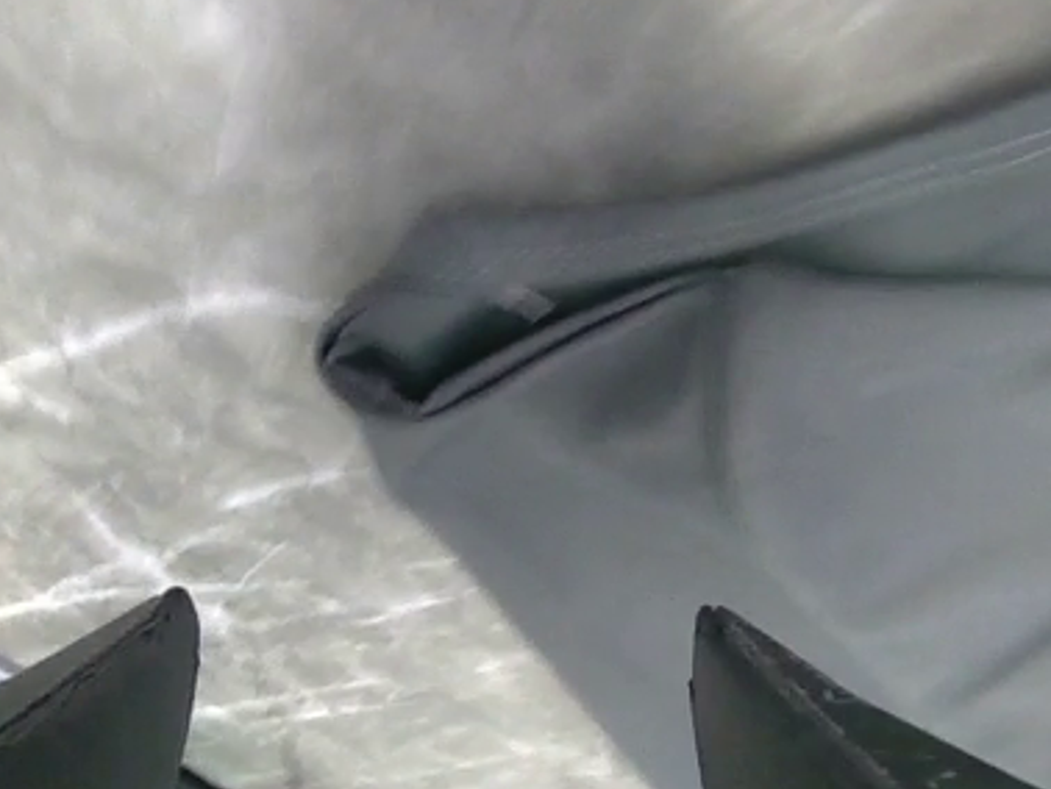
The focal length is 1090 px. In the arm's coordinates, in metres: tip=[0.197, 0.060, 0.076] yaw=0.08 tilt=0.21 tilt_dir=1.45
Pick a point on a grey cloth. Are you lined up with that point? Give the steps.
Grey cloth: pixel (994, 404)
Where the gripper would land: (443, 356)
Offset right in the picture ~ 0.106 m
Offset up in the picture ~ -0.011 m
Picture right, in the arm's axes = (cos(yaw), sin(yaw)) = (cos(0.08), sin(0.08)) = (0.997, 0.080)
Picture up, in the arm's axes = (-sin(yaw), cos(yaw)) = (-0.080, 0.997)
Move = offset right * picture right + offset up * picture up = 0.106 * (0.997, 0.080) + (-0.011) * (-0.080, 0.997) = (0.107, -0.002) m
Target = tip + move = (0.197, 0.060) + (0.107, -0.002) = (0.304, 0.058) m
Length of the move = sqrt(0.107**2 + (-0.002)**2) = 0.107 m
Lined up (within 0.02 m)? 0.107 >= 0.02, so no
